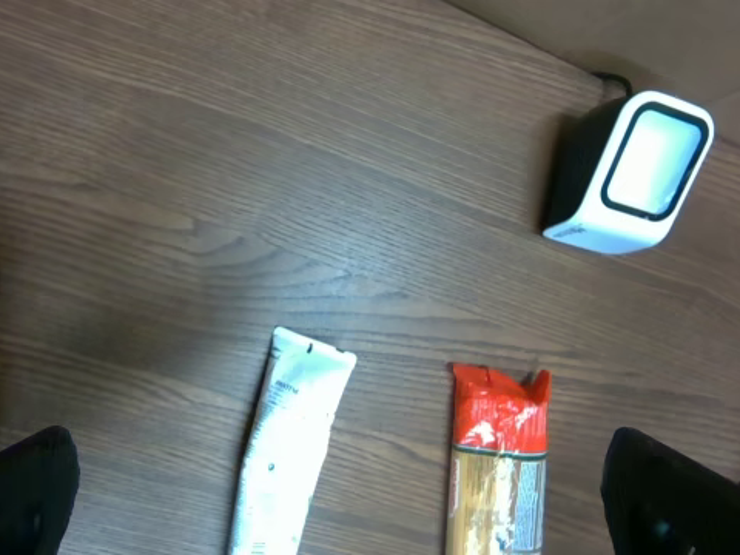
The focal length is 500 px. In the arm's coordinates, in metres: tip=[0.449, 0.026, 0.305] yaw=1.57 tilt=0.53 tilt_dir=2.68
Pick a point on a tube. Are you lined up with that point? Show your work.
Tube: at (310, 367)
Going straight down, the gripper lands at: (233, 328)
Gap right in the image ≈ 0.059 m
Gap up in the image ≈ -0.030 m
Image right, in the arm's axes = (cos(yaw), sin(yaw)) = (cos(1.57), sin(1.57)) = (0.001, 1.000)
Image up, in the arm's axes = (-sin(yaw), cos(yaw)) = (-1.000, 0.001)
Move = gap right · image right + gap up · image up = 0.059 · (0.001, 1.000) + (-0.030) · (-1.000, 0.001) = (0.030, 0.059) m
Goal = tip + move = (0.449, 0.026) + (0.030, 0.059) = (0.479, 0.085) m
Distance to move = √(0.030² + 0.059²) = 0.066 m
Lined up (within 0.02 m)? 0.066 ≥ 0.02, so no
